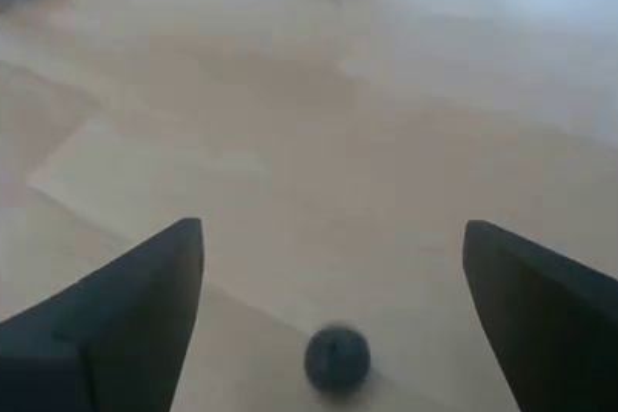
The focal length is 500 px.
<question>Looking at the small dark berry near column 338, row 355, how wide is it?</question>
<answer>That'd be about 1.6 cm.</answer>
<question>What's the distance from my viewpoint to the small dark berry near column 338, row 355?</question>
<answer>Around 12.5 cm.</answer>
